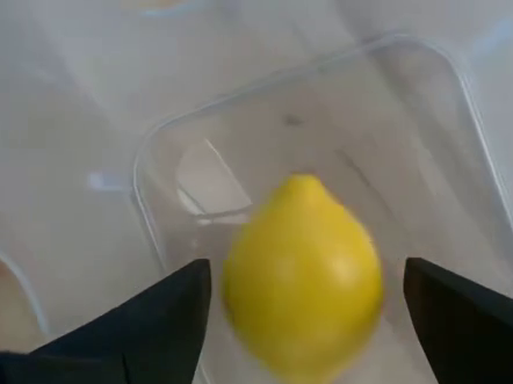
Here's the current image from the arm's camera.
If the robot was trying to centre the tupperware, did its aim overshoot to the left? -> Yes.
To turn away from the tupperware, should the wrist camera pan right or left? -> Left.
